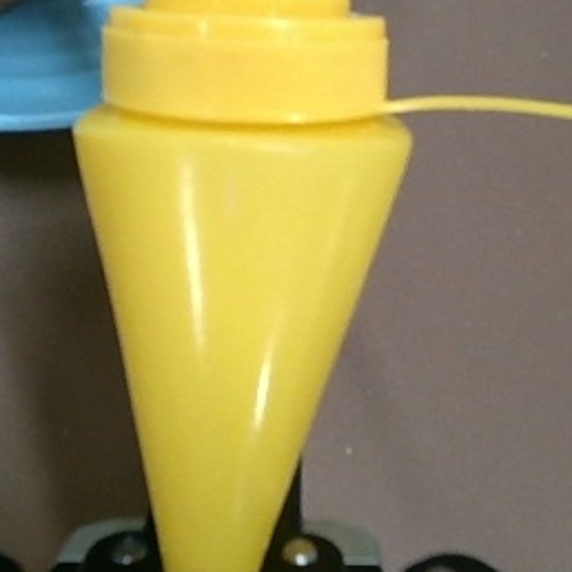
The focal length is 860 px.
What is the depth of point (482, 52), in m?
0.24
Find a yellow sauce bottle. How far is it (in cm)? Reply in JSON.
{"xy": [242, 158], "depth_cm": 9.3}
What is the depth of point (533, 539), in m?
0.23
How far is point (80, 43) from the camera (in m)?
0.19
